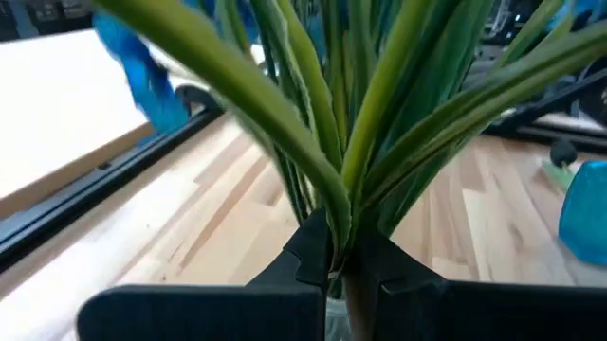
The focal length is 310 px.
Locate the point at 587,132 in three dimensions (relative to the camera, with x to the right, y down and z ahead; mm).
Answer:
(516, -75, 556)

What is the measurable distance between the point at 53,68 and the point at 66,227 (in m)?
0.633

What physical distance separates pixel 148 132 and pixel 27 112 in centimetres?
21.5

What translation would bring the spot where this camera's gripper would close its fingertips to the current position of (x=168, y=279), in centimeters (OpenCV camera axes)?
(-13.2, 7.6, 16.1)

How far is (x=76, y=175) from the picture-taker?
41.9 centimetres

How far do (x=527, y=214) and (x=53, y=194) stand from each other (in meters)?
0.600

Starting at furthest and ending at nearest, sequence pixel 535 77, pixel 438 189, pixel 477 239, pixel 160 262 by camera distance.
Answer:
pixel 438 189 > pixel 477 239 > pixel 160 262 > pixel 535 77

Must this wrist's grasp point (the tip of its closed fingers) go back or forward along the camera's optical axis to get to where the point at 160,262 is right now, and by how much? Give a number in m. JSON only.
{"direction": "forward", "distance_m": 0.175}

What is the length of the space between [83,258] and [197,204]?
118 millimetres

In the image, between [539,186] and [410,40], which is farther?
[539,186]

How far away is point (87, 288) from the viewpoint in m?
0.258

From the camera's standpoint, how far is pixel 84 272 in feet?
0.889

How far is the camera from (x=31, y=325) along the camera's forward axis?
23.1 cm

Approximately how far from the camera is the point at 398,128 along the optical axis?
91mm

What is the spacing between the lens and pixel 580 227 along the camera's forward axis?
316mm

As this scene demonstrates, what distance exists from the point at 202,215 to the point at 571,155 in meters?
0.544

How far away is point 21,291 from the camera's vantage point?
0.829 ft

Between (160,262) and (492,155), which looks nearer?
(160,262)

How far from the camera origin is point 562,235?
34.1 centimetres

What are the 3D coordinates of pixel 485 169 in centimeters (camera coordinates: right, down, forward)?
(27.3, -0.6, 46.3)

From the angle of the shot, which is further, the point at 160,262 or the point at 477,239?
the point at 477,239

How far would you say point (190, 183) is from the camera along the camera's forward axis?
388 mm

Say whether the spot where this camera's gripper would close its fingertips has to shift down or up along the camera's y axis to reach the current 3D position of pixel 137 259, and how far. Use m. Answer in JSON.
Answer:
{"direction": "down", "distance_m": 0.062}

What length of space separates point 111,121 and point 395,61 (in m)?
0.570

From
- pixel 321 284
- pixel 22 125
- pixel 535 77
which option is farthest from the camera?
pixel 22 125

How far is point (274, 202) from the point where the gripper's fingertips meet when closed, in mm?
263

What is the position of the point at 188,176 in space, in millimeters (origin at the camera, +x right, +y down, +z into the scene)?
(-153, 5, 400)
